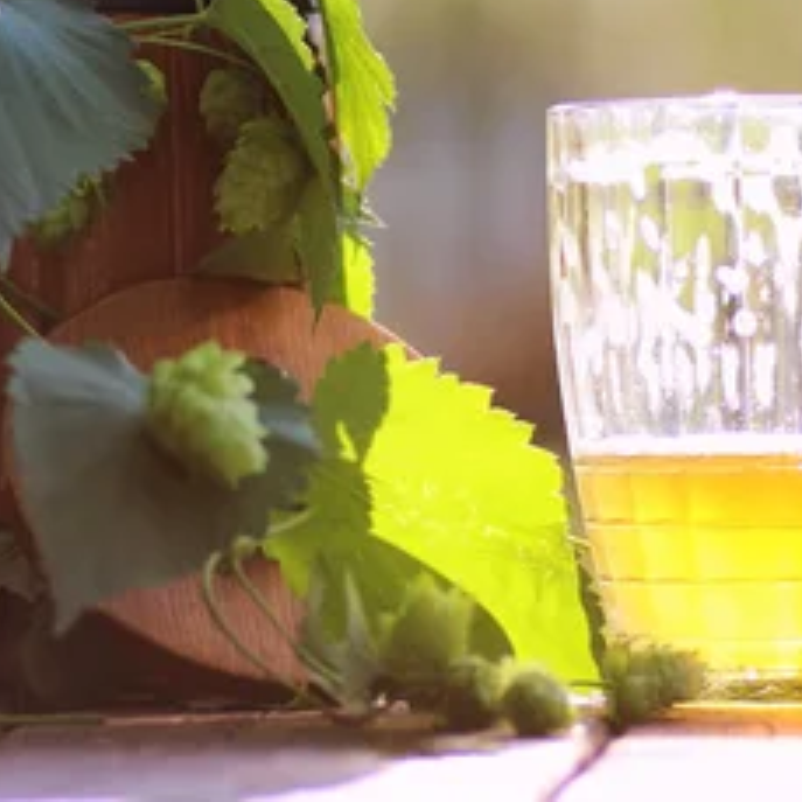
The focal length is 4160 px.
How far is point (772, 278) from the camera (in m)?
0.913
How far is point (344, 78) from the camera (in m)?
0.934
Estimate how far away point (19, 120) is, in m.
0.864
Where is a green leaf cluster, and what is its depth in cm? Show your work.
Position in the image: (323, 509)
Edge pixels: (8, 432), (576, 579)
Size in pixels = √((576 - 8)² + (579 - 432)²) = 587 px
Real size ≈ 12.2 cm
Depth = focal length × real size / size in pixels = 4160 × 12.2 / 587 = 86.5 cm
